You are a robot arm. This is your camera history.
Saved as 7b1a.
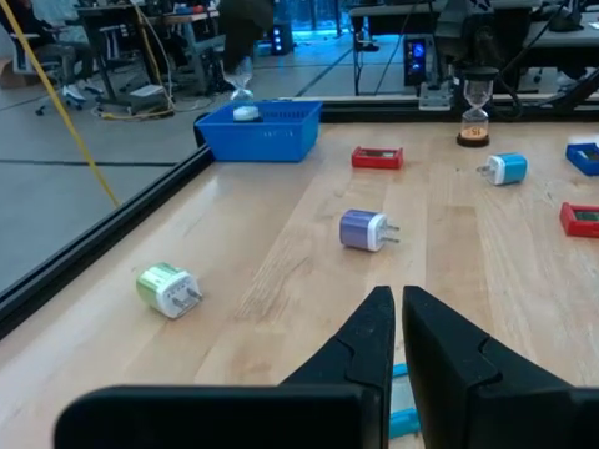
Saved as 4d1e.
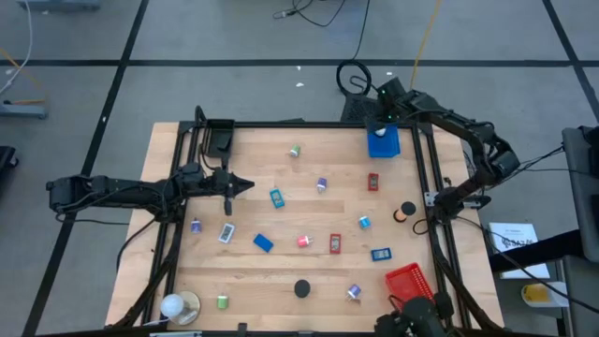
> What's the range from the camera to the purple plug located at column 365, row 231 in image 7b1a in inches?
13.6
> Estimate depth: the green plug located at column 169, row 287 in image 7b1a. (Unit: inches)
11.3
